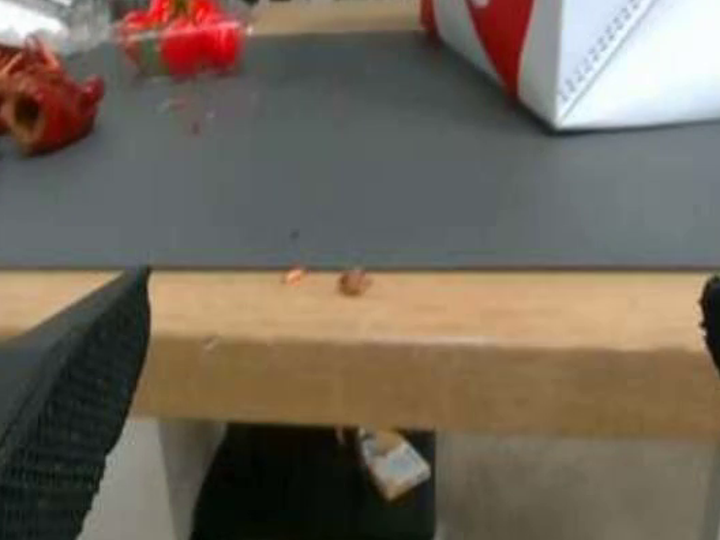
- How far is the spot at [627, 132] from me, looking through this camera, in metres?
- around 0.304 metres
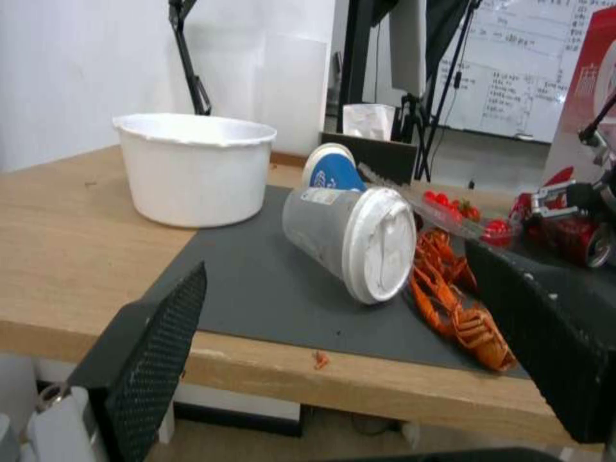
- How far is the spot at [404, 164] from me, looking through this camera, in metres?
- around 0.747 metres
